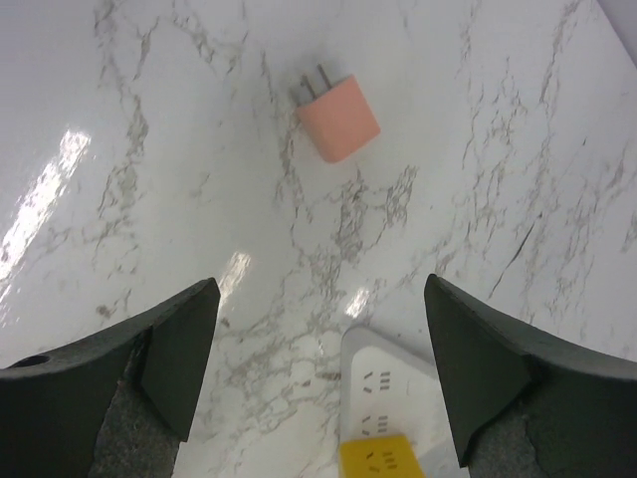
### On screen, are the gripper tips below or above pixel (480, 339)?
above

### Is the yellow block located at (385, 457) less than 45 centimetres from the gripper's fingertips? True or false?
true

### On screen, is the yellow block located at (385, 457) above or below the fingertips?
below

